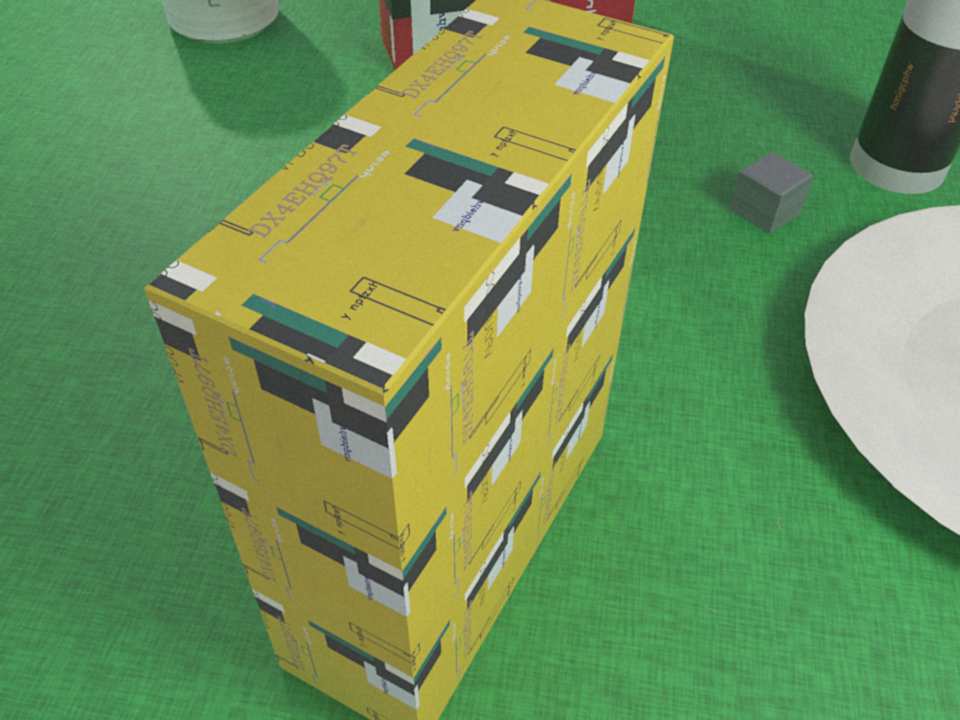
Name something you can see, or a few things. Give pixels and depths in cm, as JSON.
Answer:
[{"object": "block", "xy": [770, 192], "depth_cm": 50.6}]

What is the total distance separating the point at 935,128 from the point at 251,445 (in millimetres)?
449

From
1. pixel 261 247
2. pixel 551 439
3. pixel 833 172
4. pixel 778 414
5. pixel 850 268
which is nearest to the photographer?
pixel 261 247

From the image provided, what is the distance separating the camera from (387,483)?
207 millimetres

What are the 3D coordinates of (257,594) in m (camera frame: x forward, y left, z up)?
(0.305, 0.074, -0.078)

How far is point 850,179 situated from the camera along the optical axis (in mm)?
558

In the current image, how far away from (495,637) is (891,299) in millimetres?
274

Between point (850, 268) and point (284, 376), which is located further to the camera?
point (850, 268)

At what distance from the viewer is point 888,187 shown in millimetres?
550

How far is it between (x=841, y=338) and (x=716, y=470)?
98mm

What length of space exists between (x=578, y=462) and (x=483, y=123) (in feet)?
0.63

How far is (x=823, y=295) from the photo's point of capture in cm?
46.2

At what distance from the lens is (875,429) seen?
0.41 meters

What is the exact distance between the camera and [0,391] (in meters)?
0.44

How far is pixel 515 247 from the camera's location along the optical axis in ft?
0.72

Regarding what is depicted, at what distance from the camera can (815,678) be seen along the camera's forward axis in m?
0.35

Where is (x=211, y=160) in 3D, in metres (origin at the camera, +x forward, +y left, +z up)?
(0.564, 0.164, 0.122)

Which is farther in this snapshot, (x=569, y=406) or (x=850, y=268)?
(x=850, y=268)
